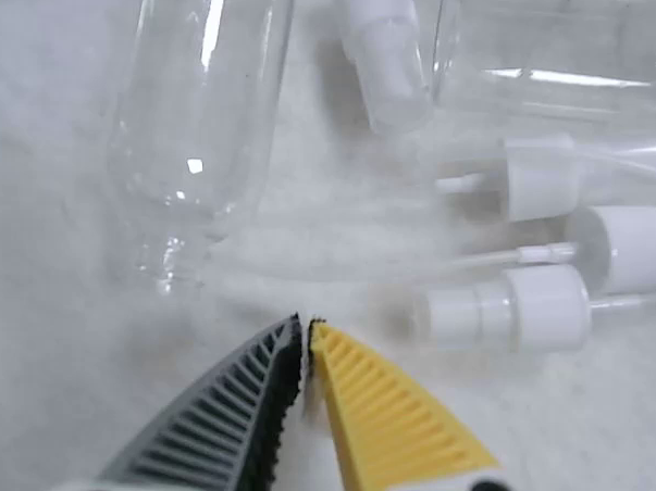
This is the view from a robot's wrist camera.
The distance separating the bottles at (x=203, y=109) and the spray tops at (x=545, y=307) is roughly 4.5 inches.
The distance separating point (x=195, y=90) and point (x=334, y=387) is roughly 4.1 inches.
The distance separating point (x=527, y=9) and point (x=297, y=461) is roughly 5.9 inches.
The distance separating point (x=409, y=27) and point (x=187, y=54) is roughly 2.8 inches.
